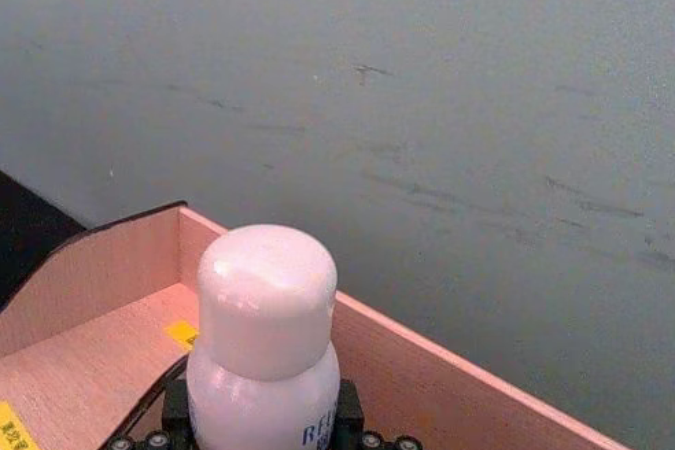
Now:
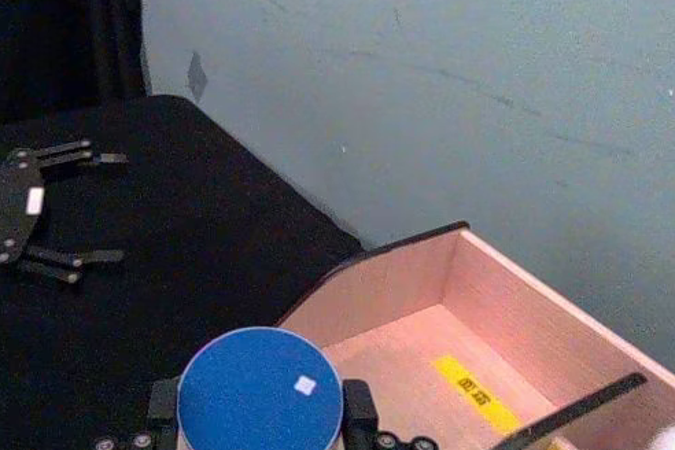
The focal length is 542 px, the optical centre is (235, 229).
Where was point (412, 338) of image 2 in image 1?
[150, 313]
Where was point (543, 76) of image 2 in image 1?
[239, 77]
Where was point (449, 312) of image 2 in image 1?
[186, 288]
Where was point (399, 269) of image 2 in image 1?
[126, 248]
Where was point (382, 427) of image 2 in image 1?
[110, 388]
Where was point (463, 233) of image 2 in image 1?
[182, 211]
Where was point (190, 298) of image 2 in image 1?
out of view
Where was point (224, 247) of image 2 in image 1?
out of view
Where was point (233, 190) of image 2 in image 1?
[15, 228]
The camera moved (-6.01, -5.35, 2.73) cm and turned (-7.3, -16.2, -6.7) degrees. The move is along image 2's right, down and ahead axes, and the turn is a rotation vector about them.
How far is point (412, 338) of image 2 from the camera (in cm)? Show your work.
In image 1: (150, 313)
Lens distortion: small
With the camera's turn undone = (150, 313) rotated by (7.3, 16.2, 6.7) degrees = (299, 241)
Shift in x = 299 − 412 = -113 px
Pixels from centre = 299 − 235 = 64 px
Depth = (focal length × move right − pixels from centre × move ahead) / shift = (542 × (-6.01) − 64 × 2.73) / (-113) = (-3257.42 − 174.72) / (-113) = -3432.14 / (-113) = 30.4 cm
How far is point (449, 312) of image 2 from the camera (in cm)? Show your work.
In image 1: (186, 288)
Lens distortion: small
With the camera's turn undone = (186, 288) rotated by (7.3, 16.2, 6.7) degrees = (338, 222)
Shift in x = 338 − 449 = -111 px
Pixels from centre = 338 − 235 = 103 px
Depth = (focal length × move right − pixels from centre × move ahead) / shift = (542 × (-6.01) − 103 × 2.73) / (-111) = (-3257.42 − 281.19) / (-111) = -3538.61 / (-111) = 31.9 cm
